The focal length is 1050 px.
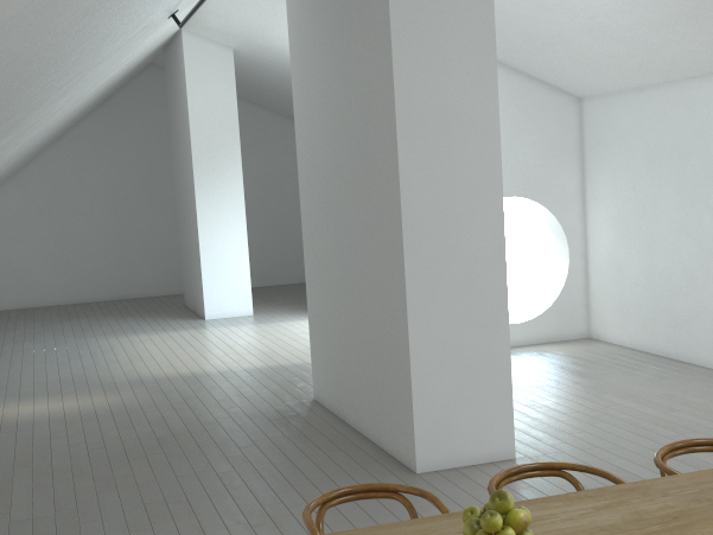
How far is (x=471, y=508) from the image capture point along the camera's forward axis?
3029mm

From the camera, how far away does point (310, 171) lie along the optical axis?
8706 millimetres

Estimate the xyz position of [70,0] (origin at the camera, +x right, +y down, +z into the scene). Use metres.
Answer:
(-1.17, -1.09, 4.37)

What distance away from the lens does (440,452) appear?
6787 mm

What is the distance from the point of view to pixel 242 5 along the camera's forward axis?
12.4 metres

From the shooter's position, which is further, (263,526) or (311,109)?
(311,109)

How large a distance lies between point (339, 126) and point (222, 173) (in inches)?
303

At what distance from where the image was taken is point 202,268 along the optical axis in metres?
15.2

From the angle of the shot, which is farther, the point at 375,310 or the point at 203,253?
the point at 203,253

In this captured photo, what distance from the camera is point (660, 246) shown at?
33.1 ft

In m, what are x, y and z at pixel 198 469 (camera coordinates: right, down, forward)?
(-1.08, 1.39, 7.22)

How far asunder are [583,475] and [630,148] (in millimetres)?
4889

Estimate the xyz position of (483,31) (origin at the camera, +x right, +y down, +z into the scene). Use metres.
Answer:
(0.81, -1.49, 6.68)

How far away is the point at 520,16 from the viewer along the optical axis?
9341mm

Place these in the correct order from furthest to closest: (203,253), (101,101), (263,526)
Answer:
(101,101)
(203,253)
(263,526)

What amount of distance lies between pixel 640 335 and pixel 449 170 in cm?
470

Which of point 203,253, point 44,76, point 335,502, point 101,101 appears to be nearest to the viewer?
point 335,502

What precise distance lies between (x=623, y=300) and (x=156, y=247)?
34.3ft

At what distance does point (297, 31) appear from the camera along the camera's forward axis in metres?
8.72

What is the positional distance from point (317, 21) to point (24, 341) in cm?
799

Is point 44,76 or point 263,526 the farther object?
point 44,76

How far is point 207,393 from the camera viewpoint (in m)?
9.86

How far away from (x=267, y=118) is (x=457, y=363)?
13.4m
